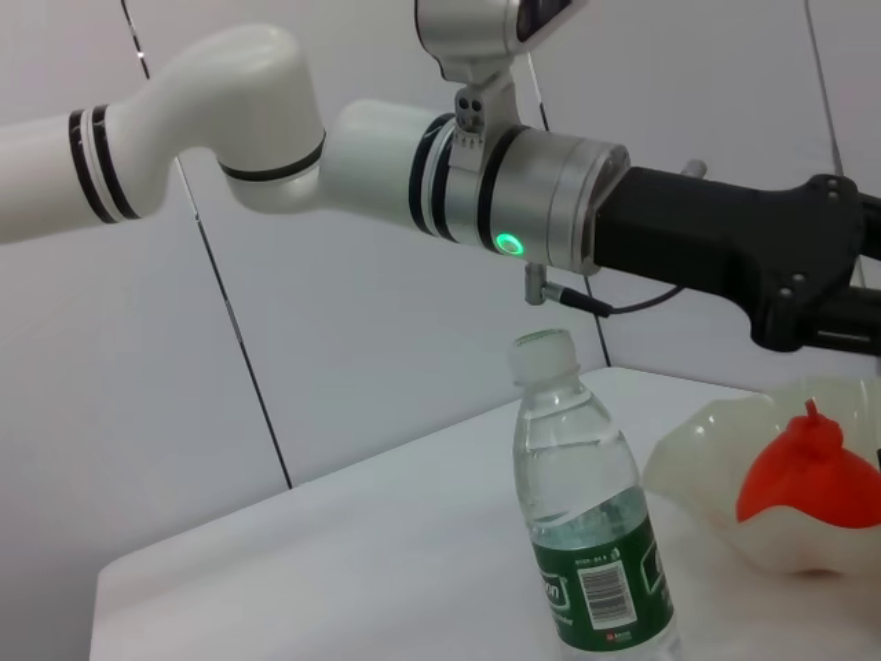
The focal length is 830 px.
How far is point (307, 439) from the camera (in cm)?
90.2
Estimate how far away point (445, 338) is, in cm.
94.7
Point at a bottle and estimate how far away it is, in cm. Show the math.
Pixel: (576, 474)
Opposite edges: (525, 518), (641, 488)
Apparent span = √((641 − 525)² + (518 − 488)²) = 120 px
Actual span ≈ 5.7 cm
Distance = focal length × actual span ÷ apparent span = 830 × 5.7 ÷ 120 = 39.4 cm
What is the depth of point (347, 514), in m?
0.765
